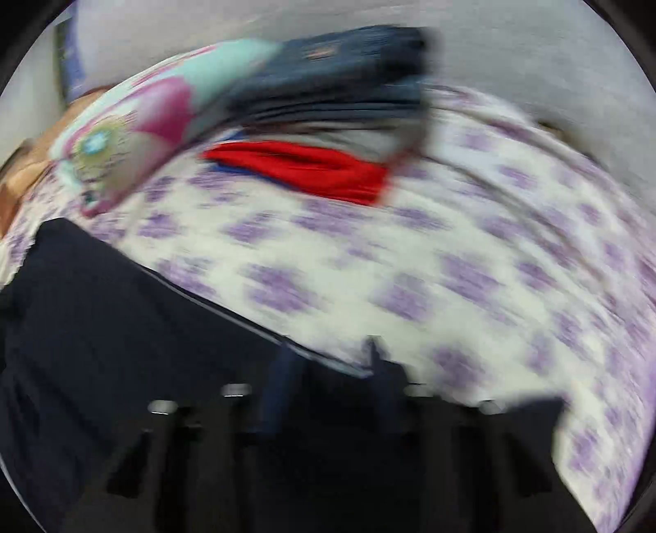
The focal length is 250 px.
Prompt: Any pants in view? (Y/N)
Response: Y

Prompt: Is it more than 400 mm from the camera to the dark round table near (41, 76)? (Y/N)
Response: The camera can't see the dark round table from here.

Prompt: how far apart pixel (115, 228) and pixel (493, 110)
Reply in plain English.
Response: The estimated distance from pixel (493, 110) to pixel (115, 228) is 547 mm.

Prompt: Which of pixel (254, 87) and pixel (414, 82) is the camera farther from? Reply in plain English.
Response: Out of pixel (254, 87) and pixel (414, 82), the one further from the camera is pixel (254, 87).

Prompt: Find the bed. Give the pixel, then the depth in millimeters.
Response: (492, 246), 253 mm

